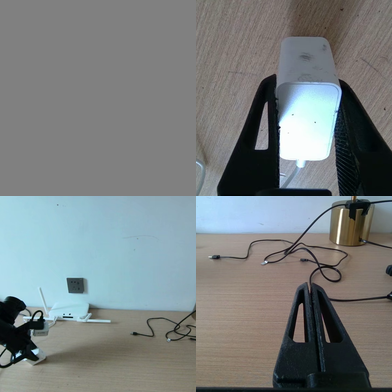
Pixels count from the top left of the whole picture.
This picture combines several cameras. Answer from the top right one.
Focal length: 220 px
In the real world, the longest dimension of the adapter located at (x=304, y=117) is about 7 cm.
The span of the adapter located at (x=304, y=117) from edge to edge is 3 cm.
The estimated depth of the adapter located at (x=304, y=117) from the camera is 11 cm.
